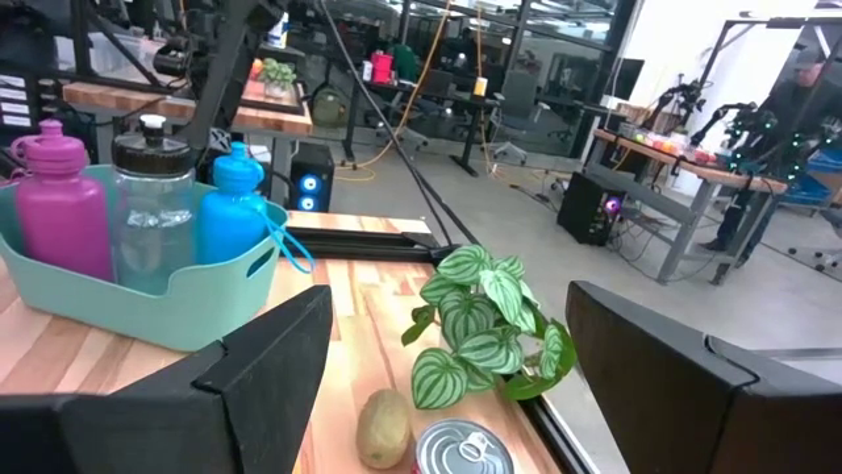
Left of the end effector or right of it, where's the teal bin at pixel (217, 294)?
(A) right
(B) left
(B)
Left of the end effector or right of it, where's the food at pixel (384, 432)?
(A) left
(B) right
(A)
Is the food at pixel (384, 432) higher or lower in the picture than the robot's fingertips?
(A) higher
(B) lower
(B)
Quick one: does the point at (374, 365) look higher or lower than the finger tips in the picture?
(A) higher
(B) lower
(B)
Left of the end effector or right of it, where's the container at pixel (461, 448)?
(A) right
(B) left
(A)
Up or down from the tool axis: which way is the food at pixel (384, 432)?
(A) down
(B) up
(A)
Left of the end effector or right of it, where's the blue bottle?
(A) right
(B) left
(B)
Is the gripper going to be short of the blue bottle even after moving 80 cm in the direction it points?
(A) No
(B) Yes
(A)
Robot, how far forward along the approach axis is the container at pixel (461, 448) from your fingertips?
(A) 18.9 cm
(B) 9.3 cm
(A)
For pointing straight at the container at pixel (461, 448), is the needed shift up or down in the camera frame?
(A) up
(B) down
(B)
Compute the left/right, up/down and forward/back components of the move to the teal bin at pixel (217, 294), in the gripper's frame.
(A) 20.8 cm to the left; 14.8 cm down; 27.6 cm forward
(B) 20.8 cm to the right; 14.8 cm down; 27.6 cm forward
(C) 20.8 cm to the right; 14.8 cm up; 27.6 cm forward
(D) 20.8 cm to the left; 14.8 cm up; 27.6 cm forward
(A)
